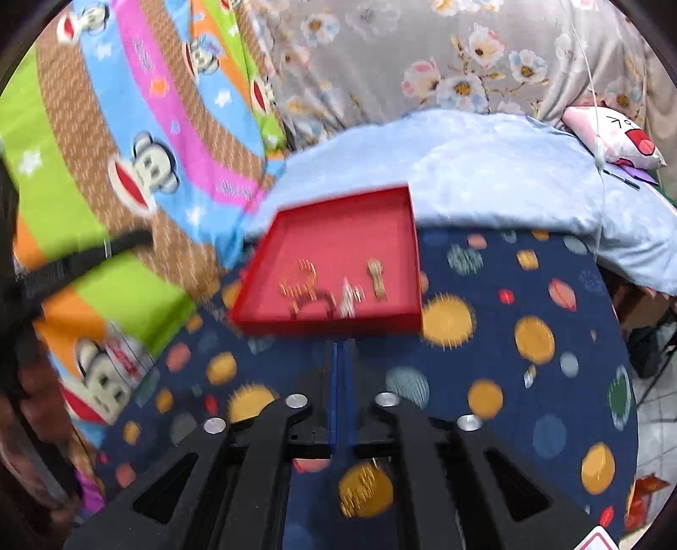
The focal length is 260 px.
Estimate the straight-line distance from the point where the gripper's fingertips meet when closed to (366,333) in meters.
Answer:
0.17

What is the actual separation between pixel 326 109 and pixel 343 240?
0.95 m

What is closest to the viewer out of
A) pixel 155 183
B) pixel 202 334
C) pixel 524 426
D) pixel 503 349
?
pixel 524 426

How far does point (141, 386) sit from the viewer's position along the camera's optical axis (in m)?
0.32

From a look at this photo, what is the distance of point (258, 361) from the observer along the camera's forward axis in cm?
31.2

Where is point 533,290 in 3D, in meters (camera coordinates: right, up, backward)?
(0.248, -0.007, -0.270)

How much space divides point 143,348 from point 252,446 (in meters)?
0.45

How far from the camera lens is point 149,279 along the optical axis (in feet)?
1.34

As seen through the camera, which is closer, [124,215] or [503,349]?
[503,349]

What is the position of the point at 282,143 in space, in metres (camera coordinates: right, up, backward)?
(-0.240, 0.586, -0.956)

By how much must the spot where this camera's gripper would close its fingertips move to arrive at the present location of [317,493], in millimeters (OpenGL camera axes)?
(-21, -148, -47)

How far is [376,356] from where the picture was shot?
27.4 centimetres

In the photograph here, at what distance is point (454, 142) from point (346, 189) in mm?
440

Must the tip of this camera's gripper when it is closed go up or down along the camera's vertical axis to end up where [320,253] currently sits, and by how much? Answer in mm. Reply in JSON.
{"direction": "up", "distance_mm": 86}

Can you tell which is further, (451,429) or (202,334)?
(202,334)

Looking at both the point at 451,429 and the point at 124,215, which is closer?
the point at 451,429

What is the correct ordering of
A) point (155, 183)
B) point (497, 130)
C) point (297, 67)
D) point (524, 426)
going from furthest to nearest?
point (297, 67)
point (497, 130)
point (155, 183)
point (524, 426)

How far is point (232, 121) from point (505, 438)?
989 mm

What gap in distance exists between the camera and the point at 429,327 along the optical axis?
0.28m

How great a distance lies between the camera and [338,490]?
0.577ft

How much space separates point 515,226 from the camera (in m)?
0.35

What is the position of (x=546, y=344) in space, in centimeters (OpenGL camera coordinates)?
(22.1, -6.5, -21.3)

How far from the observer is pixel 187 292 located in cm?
44.6

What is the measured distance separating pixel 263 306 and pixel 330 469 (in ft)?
0.84

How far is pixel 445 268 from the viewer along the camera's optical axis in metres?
0.34

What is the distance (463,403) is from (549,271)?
23.4 cm

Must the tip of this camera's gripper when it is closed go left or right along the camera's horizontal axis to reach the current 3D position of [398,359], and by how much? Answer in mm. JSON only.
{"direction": "right", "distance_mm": 60}
